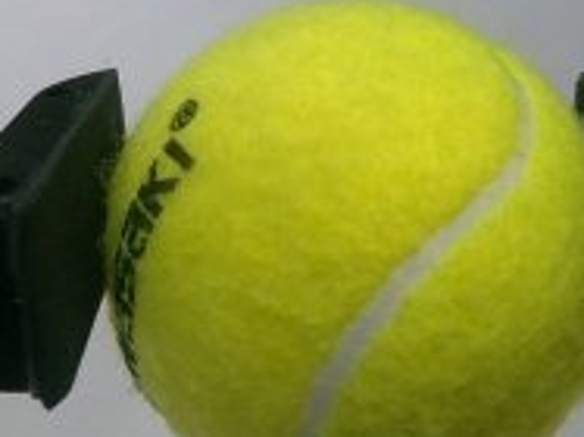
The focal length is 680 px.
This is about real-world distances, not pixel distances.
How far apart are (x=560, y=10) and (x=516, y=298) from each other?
0.372 m

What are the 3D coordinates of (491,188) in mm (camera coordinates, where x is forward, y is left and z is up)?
(71, -21, 3)

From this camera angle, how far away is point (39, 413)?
23.5 centimetres

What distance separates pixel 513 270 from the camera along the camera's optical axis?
7.1 centimetres

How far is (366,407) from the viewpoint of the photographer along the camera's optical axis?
2.83 inches

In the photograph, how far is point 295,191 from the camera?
7.0cm

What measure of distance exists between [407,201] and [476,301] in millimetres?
12

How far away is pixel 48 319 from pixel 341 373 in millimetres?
37

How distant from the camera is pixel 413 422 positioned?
73 millimetres

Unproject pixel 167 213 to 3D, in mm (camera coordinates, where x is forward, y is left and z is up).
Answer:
(78, 14, 1)

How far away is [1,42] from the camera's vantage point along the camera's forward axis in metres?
0.323

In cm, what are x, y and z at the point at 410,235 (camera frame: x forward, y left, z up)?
(6.9, -1.2, -0.2)

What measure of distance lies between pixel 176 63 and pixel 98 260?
0.246 m

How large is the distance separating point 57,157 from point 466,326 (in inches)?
2.07

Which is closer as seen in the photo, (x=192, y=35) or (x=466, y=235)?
(x=466, y=235)

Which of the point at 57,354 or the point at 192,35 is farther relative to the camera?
the point at 192,35

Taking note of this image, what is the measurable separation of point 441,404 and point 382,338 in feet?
0.033

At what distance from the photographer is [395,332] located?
2.73 inches

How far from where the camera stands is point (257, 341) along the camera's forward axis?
0.239ft

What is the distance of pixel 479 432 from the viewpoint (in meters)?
0.074

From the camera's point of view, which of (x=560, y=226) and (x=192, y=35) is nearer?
(x=560, y=226)
